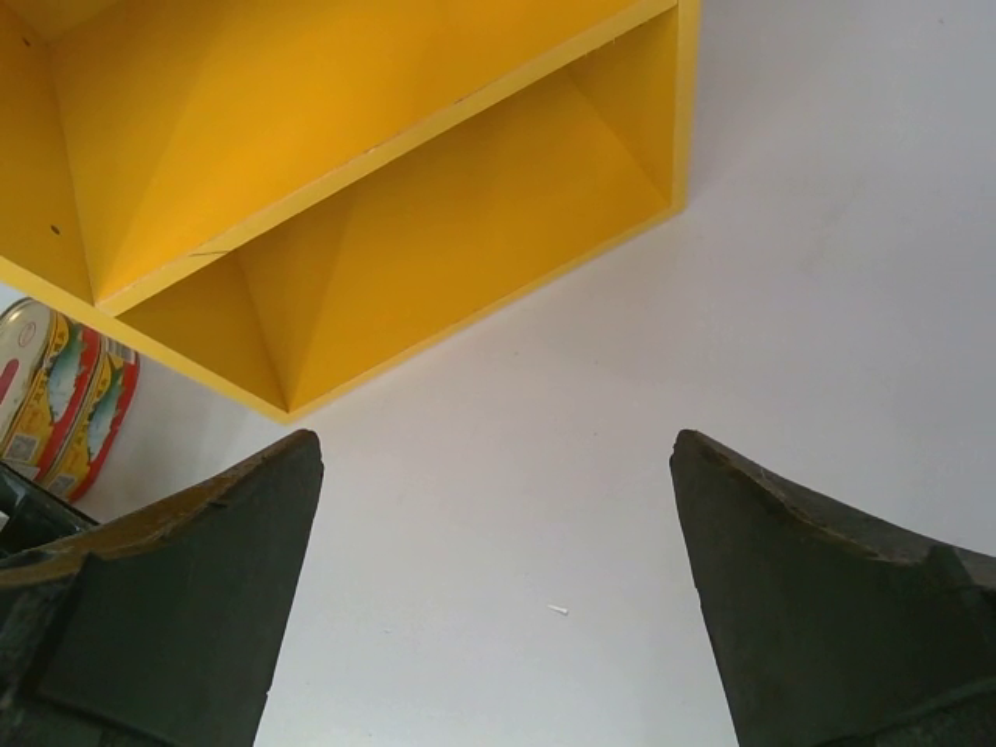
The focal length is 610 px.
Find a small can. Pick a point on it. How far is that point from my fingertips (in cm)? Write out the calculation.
Where the fingertips would meet: at (495, 442), depth ≈ 14.9 cm
Small can: at (73, 470), depth ≈ 46.7 cm
Ahead = object depth − fingertip depth = 46.7 − 14.9 = 31.8 cm
Right of the fingertips ≈ -33.1 cm
Down from the fingertips ≈ 5.9 cm
Total distance = √(ahead² + right² + down²) = √(31.8² + (-33.1)² + 5.9²) = 46.3 cm
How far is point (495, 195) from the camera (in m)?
0.491
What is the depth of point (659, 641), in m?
0.357
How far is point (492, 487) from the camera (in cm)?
41.3
